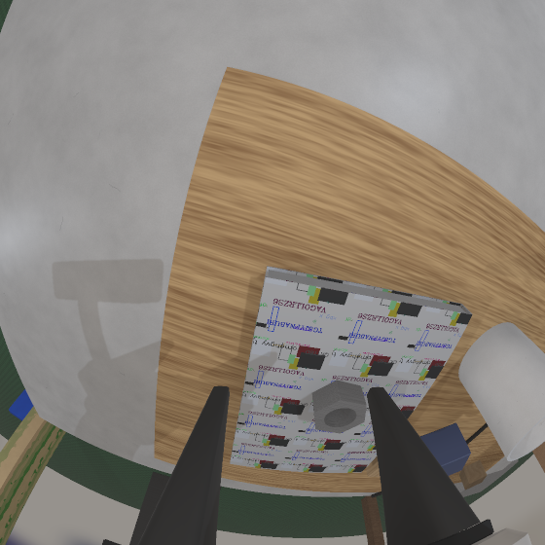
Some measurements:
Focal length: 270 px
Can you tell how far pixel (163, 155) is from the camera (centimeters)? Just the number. 14.9
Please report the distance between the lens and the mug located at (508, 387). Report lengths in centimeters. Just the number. 14.1
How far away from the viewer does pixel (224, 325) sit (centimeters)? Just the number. 19.3
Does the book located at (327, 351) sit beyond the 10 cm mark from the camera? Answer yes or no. Yes.
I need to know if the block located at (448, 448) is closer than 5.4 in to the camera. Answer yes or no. No.
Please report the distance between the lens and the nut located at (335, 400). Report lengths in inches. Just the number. 6.8
